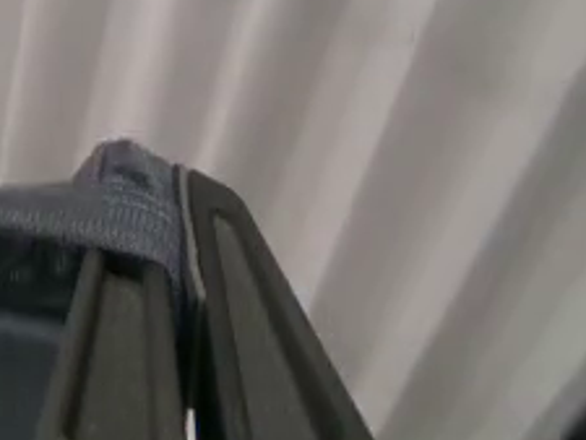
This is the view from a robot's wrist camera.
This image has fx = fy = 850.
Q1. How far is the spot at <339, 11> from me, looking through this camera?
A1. Its depth is about 1.29 m.

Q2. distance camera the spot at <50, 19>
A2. It's roughly 1.49 m from the lens.

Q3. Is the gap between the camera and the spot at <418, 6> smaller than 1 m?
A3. Nope.

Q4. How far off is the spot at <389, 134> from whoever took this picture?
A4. It's 1.31 m away.

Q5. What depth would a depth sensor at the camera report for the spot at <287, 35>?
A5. Roughly 1.32 m from the viewpoint.

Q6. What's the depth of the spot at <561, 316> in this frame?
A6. 1.30 m, roughly.

